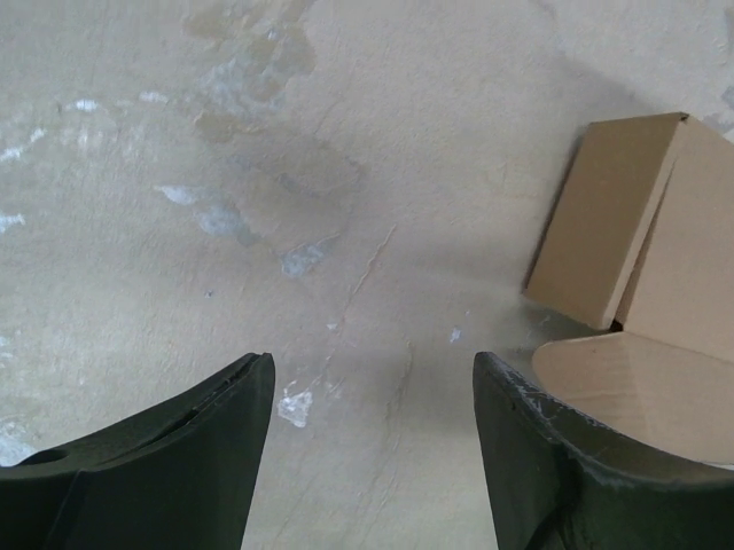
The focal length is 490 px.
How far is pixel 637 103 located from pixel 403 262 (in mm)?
154

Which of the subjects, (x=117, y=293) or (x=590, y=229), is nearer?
(x=117, y=293)

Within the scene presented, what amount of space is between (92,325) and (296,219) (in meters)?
0.089

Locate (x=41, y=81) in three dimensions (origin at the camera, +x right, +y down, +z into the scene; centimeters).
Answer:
(-11.2, -6.7, 17.6)

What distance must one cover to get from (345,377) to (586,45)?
0.659 feet

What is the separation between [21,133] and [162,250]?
60mm

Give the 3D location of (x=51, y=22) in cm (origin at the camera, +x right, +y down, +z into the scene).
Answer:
(-10.7, -8.6, 17.4)

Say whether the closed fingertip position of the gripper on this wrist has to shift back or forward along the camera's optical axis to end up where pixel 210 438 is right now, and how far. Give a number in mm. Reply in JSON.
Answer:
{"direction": "back", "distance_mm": 50}

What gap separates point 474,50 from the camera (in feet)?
0.722

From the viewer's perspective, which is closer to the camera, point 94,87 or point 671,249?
point 94,87

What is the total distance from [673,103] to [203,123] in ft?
0.799

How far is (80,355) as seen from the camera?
19.7 cm

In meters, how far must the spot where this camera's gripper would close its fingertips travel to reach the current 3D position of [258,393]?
0.035

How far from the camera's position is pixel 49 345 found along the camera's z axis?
19.3 cm

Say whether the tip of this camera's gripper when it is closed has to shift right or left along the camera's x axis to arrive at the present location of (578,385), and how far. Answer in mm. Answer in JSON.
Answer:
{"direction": "right", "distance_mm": 91}

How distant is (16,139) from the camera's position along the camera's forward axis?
0.582 feet

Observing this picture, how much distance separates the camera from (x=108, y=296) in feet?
0.642

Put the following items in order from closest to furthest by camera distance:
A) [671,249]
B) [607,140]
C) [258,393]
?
[258,393] → [671,249] → [607,140]

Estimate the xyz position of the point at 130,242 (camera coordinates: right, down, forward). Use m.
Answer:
(-0.090, -0.012, 0.194)

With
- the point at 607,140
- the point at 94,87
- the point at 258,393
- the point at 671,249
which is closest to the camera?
the point at 258,393

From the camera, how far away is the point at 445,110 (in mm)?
222

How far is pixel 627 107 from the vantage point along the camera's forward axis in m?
0.251

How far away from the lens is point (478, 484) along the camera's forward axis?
27.0cm

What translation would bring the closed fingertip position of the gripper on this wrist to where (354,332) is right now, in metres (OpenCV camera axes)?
(-0.007, 0.000, 0.082)

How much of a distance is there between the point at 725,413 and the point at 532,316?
0.098 m

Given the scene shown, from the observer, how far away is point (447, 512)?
26.8cm

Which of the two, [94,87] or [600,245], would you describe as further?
[600,245]
